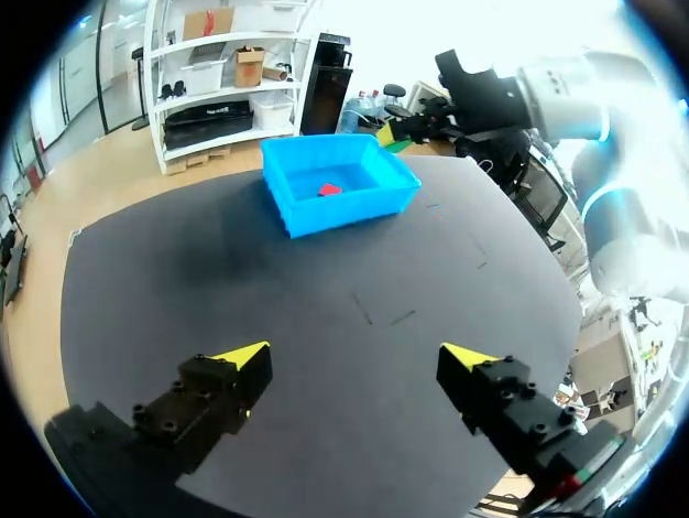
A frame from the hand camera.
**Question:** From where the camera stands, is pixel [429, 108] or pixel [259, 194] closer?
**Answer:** pixel [429, 108]

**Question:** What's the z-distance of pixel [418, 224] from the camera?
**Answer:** ~40.8 cm

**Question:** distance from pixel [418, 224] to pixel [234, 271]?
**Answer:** ~31.8 cm

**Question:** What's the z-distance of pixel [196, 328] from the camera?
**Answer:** ~22.2 cm

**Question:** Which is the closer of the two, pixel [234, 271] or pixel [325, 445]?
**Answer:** pixel [325, 445]

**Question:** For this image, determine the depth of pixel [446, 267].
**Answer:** ~36.4 cm

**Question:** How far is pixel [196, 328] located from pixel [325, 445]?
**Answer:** ~19.4 cm

